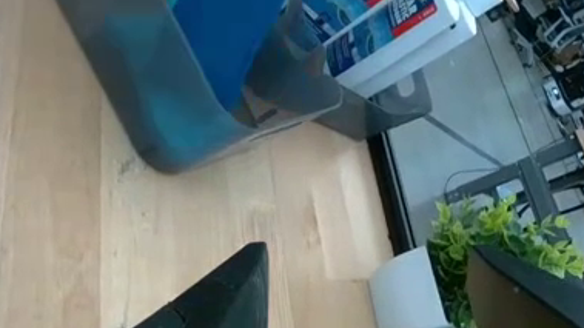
<question>Which one is less deep in the scene, point (396, 8) or point (23, 182)? Tell me briefly.</question>
<answer>Between point (23, 182) and point (396, 8), the nearer to the camera turns out to be point (23, 182).</answer>
<question>For this image, determine the depth of point (504, 233). Report lengths in metres. Tell me briefly.</question>
<answer>The camera sees point (504, 233) at a depth of 0.36 metres.</answer>
<question>What's the 3D distance point (506, 133) to point (396, 8)? Report lengths in metres. Tell me briefly.</question>
<answer>The estimated distance from point (396, 8) to point (506, 133) is 4.03 metres.</answer>
<question>Can you measure point (504, 233) to point (513, 130)? Report lengths in metres. Tell me briefly.</question>
<answer>The distance of point (504, 233) from point (513, 130) is about 4.27 metres.</answer>
<question>how far away is point (566, 148) from the camera in this shot
Report lengths in metres. Tell me briefly.</question>
<answer>The estimated depth of point (566, 148) from the camera is 2.49 metres.</answer>
<question>Which has more distance from the camera: point (506, 133) or point (483, 154)? Tell me briefly.</question>
<answer>Of point (483, 154) and point (506, 133), the more remote from the camera is point (506, 133).</answer>
<question>Can you measure point (483, 154) to point (23, 182)? Report lengths in metres. Tell me briefly.</question>
<answer>The distance of point (483, 154) from point (23, 182) is about 3.62 metres.</answer>
<question>what is distance of point (513, 130) to the camera
Report lengths in metres. Tell me briefly.</question>
<answer>The camera sees point (513, 130) at a depth of 4.22 metres.</answer>
